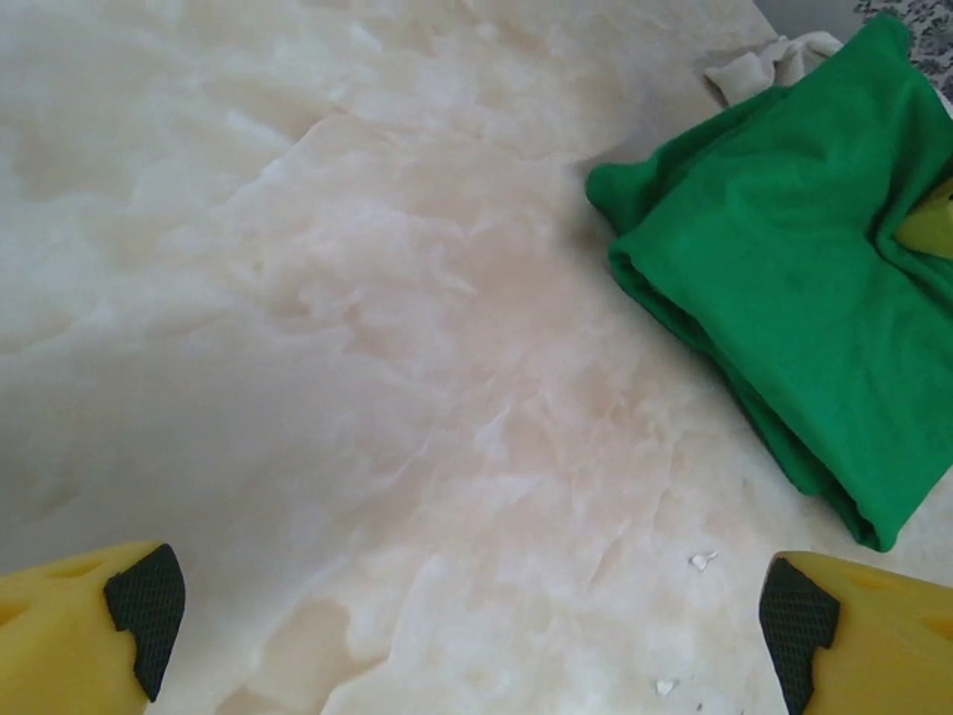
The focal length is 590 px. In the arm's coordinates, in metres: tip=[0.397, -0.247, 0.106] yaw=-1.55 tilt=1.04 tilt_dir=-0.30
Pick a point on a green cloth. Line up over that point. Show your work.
Green cloth: at (755, 224)
Spot straight below the gripper: (321, 620)
Offset right in the image ≈ 0.146 m
Offset up in the image ≈ 0.154 m
Image right, in the arm's axes = (cos(yaw), sin(yaw)) = (cos(-1.55), sin(-1.55)) = (0.021, -1.000)
Image up, in the arm's axes = (-sin(yaw), cos(yaw)) = (1.000, 0.021)
Move = offset right × image right + offset up × image up = 0.146 × (0.021, -1.000) + 0.154 × (1.000, 0.021) = (0.157, -0.143) m
Target = tip + move = (0.397, -0.247) + (0.157, -0.143) = (0.554, -0.390) m
Length of the move = √(0.157² + (-0.143)²) = 0.212 m
Lined up before the move (within 0.02 m)? 0.212 ≥ 0.02, so no
